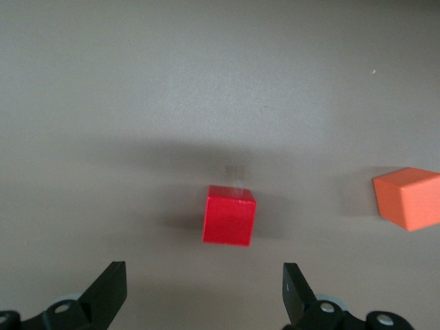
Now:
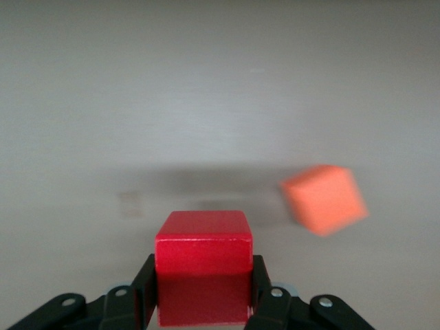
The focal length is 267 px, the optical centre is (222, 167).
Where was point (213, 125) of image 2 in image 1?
[326, 117]
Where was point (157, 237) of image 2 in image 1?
moved
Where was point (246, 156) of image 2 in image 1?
[349, 150]
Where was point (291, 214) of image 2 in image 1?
[375, 207]
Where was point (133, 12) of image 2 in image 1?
out of view
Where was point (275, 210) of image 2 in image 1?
[363, 202]
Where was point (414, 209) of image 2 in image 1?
out of view
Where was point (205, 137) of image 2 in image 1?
[317, 127]
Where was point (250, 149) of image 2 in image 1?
[354, 144]
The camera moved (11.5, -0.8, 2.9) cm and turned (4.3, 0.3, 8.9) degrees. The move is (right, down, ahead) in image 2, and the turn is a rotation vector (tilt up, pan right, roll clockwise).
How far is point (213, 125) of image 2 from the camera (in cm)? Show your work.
Match in image 1: (326, 117)
Lens distortion: small
Without the rotation = (326, 117) rotated by (-4.3, -0.3, -8.9) degrees = (316, 122)
Shift in x = 316 - 213 = 103 px
Pixels from centre = 316 - 222 = 94 px
Depth = (focal length * move right - pixels from centre * move ahead) / shift = (267 * 11.5 - 94 * 2.9) / 103 = (3070.5 - 272.6) / 103 = 2797.9 / 103 = 27.2 cm
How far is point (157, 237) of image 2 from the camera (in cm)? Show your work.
Match in image 1: it moved, so can't triangulate
Estimated depth ≈ 13.4 cm
